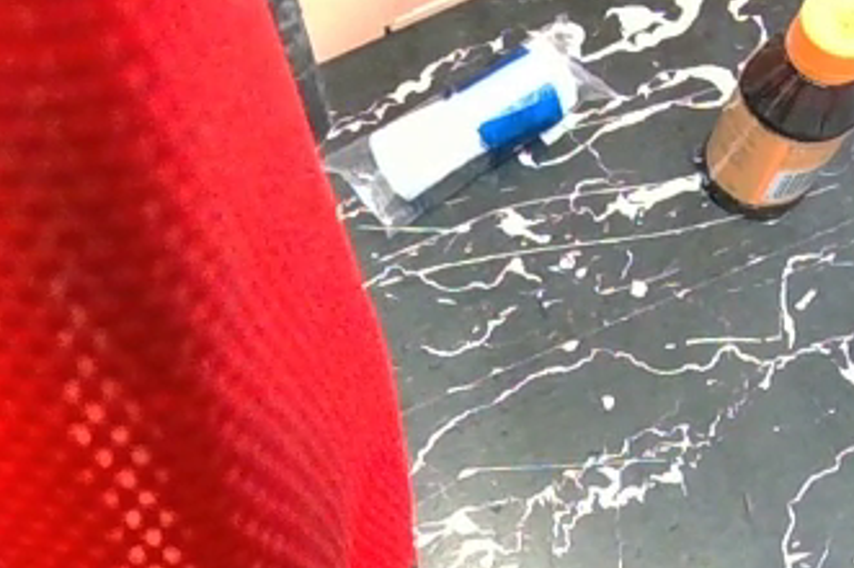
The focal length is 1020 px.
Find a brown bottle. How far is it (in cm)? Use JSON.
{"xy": [801, 99], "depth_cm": 33.7}
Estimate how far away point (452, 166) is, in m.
0.41
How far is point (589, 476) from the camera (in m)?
0.39
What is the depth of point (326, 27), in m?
0.42
